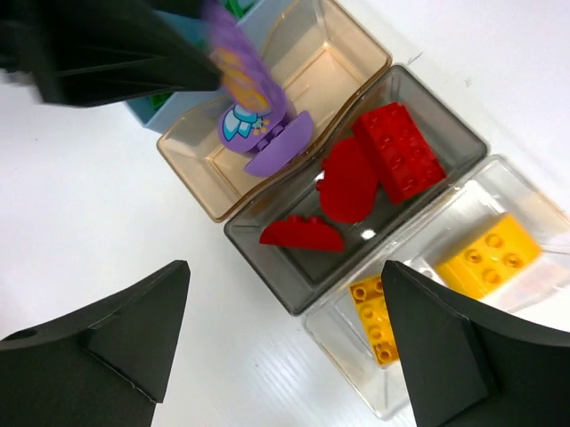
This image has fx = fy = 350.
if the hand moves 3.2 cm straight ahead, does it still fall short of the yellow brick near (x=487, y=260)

yes

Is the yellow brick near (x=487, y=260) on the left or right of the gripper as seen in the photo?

I'd say right.

